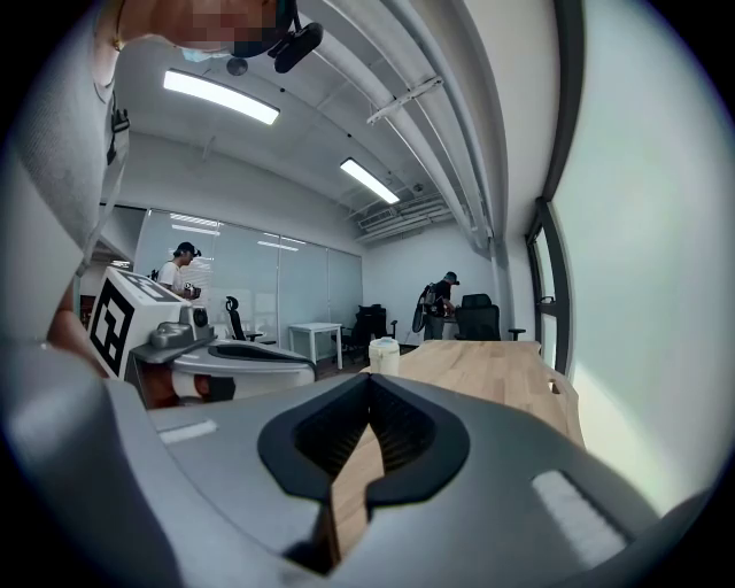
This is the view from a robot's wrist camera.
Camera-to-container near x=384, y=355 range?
1.5 ft.

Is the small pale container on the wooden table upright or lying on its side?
Standing upright

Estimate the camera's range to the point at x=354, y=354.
11.4 ft.

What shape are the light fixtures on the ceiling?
Rectangular

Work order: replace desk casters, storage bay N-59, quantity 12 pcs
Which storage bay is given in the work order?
N-59

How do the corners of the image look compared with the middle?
The corners are black, while the middle is bright and visible.

